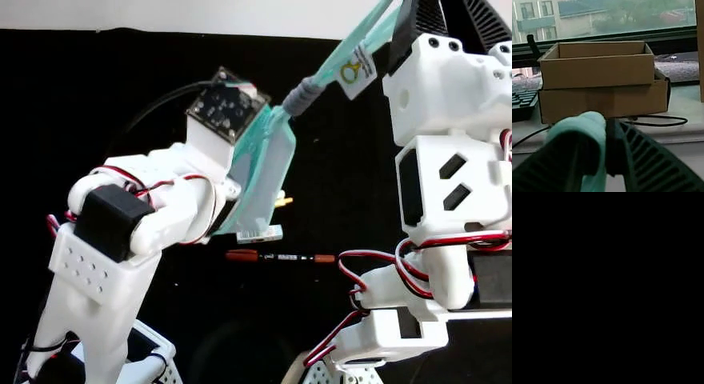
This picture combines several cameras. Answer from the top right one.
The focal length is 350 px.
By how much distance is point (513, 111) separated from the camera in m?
0.59

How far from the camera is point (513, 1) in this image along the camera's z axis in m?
0.89

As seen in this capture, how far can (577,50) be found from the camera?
26.40 inches

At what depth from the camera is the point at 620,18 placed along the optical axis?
897 millimetres

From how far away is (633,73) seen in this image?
0.53 m

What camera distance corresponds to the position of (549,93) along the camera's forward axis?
1.779 feet

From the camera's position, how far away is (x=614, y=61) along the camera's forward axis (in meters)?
0.52

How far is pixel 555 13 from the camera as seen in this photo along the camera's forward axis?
2.947 feet

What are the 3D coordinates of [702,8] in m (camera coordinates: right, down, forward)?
(0.147, -0.137, 0.529)

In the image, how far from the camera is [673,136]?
0.51 metres
